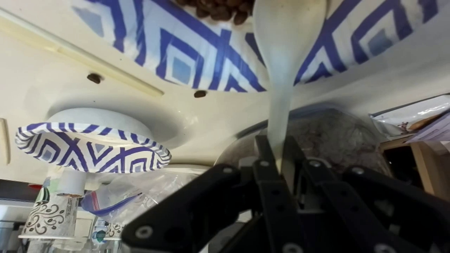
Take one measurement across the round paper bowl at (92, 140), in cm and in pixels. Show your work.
Physical size ≈ 12.6 cm
Edge pixels: (15, 138), (156, 142)
Size in the image = √((156 − 15)² + (142 − 138)²) = 141 px
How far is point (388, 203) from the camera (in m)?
0.105
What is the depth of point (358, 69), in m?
0.197
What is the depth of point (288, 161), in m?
0.149
